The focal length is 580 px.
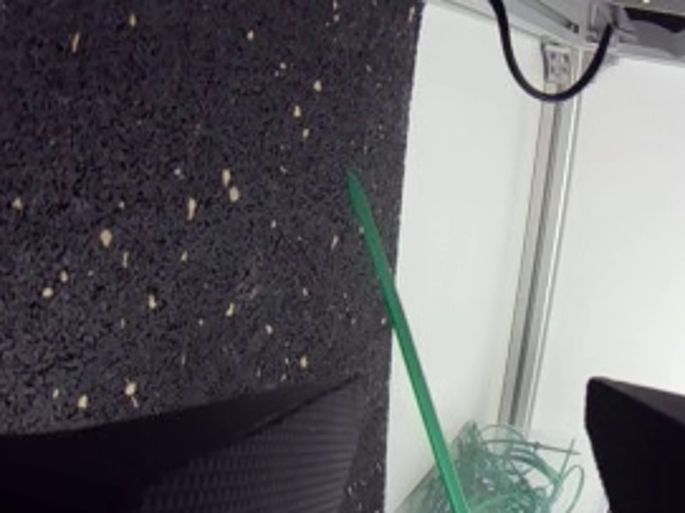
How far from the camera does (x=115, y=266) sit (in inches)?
7.30

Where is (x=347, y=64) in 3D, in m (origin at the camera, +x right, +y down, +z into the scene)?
(0.000, -0.093, 0.269)

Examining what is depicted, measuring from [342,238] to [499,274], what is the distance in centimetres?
35.4

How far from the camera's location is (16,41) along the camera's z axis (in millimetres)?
135

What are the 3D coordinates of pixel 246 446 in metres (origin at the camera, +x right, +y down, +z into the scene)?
(-0.014, 0.025, 0.073)

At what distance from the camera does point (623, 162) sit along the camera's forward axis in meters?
0.619

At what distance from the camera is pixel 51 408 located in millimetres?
170

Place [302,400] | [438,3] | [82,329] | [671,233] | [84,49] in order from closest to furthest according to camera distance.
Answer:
[302,400] < [84,49] < [82,329] < [438,3] < [671,233]

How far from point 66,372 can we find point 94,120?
0.080 m

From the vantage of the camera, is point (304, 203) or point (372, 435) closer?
point (304, 203)

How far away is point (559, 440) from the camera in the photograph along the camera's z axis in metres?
0.571

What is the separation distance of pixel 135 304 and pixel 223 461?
0.141 metres

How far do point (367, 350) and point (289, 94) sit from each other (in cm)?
17.4

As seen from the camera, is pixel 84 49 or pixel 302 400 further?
pixel 84 49

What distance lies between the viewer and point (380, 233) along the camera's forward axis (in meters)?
0.334

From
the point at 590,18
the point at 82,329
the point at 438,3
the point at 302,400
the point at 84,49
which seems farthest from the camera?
the point at 590,18

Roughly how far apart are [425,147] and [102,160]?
25.8 cm

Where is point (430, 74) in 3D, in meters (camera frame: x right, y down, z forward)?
(0.056, -0.122, 0.370)

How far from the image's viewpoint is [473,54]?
42.1 centimetres

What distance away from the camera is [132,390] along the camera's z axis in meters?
0.201

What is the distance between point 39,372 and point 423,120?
11.43 inches

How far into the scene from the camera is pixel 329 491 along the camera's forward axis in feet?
0.337

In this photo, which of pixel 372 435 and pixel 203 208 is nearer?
pixel 203 208
